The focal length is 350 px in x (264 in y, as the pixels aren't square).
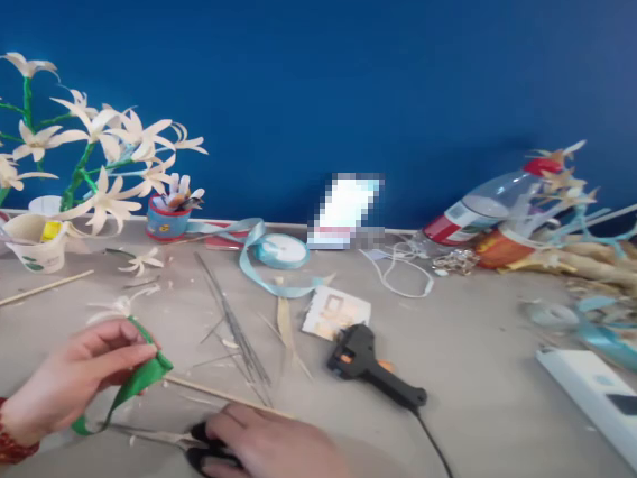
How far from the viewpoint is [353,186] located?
57.1 centimetres

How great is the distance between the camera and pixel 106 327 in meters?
0.26

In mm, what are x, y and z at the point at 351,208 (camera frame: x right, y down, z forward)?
(43, -60, 581)

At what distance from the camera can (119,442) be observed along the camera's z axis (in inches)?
11.55

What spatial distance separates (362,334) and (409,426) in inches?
4.88

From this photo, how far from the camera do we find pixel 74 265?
405 mm

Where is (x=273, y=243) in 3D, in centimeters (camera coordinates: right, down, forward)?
(-6.4, 0.9, 56.1)

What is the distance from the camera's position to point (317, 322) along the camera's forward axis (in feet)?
1.65

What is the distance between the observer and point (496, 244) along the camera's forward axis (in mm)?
717

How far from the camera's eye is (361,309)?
1.801ft

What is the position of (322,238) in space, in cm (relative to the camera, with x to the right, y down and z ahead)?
(0.3, -0.1, 60.0)

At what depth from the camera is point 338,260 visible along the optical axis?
623 millimetres

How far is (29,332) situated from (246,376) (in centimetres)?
26.3

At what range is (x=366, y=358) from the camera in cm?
47.6

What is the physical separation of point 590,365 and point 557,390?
0.06 metres

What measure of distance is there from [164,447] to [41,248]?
12.20 inches

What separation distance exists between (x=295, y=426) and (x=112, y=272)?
30.7 centimetres
